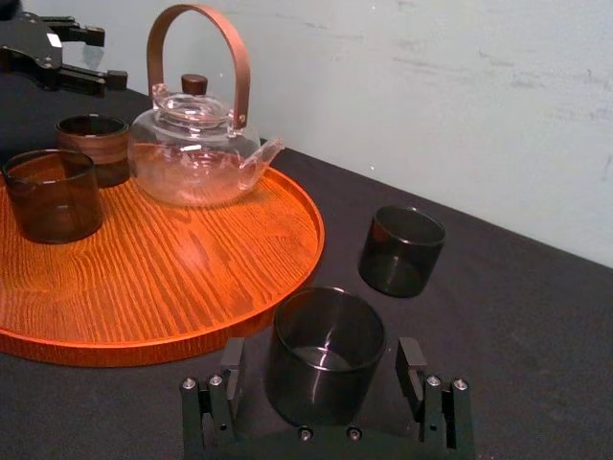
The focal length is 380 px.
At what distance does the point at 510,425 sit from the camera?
0.250 metres

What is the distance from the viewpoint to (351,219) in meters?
0.453

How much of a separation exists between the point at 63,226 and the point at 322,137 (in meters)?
0.388

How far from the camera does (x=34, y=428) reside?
0.202 meters

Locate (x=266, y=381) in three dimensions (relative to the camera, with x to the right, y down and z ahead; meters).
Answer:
(-0.027, 0.093, 0.240)

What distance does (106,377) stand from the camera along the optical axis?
0.233 m

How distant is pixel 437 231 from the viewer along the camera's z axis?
1.163 feet

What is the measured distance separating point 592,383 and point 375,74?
425 millimetres

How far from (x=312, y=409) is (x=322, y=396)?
13mm

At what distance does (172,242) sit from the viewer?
0.352 m

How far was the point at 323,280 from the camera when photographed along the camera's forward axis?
351 mm

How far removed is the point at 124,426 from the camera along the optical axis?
210 mm

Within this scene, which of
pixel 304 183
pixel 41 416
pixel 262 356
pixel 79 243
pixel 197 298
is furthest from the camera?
pixel 304 183

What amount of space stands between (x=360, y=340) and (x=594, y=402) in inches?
7.32

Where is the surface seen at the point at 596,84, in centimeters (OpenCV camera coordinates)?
(31.3, -16.5, 40.7)

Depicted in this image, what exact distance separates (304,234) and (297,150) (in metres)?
0.263

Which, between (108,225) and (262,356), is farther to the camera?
(108,225)

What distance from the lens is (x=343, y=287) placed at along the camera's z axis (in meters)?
0.345

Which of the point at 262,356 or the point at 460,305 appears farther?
the point at 460,305

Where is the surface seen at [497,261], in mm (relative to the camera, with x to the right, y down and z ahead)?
(214, 29, 425)

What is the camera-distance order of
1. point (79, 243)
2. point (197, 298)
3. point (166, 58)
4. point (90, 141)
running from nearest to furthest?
point (197, 298) < point (79, 243) < point (90, 141) < point (166, 58)

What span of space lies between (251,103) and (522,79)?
0.401m

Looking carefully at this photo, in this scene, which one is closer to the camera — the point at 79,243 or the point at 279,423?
the point at 279,423
